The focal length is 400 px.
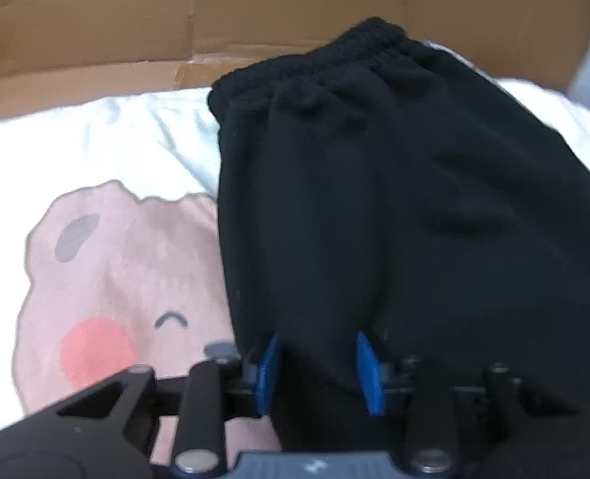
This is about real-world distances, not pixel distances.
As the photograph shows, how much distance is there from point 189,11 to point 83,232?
0.26 metres

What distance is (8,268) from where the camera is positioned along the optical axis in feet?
0.69

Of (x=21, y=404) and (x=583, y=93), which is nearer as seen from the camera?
(x=21, y=404)

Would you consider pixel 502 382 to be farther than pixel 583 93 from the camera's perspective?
No

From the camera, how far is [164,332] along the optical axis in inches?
7.81

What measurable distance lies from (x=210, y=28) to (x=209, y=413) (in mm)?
398

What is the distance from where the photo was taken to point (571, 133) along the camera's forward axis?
33.8 cm

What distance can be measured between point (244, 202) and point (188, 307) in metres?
0.07

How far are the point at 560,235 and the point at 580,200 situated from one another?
34 millimetres

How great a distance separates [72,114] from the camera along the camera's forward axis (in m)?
0.31

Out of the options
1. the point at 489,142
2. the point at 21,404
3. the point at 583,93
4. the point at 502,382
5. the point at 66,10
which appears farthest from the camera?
the point at 583,93

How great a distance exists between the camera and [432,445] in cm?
6.1

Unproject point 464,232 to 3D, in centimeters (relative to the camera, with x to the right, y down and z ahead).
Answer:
(8.8, -0.4, 19.5)

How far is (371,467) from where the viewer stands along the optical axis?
0.189 ft

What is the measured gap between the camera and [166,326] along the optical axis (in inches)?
7.90

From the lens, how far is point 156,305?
20.8cm

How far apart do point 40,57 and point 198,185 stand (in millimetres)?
325

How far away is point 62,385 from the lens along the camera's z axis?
0.567ft

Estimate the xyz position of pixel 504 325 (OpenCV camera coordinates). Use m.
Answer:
(0.095, 0.039, 0.161)

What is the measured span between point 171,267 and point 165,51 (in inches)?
11.22

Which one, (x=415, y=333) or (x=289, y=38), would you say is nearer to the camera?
(x=415, y=333)

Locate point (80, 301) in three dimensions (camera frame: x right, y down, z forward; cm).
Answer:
(-12.4, 3.5, 20.4)

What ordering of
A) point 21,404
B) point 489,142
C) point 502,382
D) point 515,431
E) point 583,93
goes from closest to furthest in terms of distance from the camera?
point 515,431 < point 502,382 < point 21,404 < point 489,142 < point 583,93
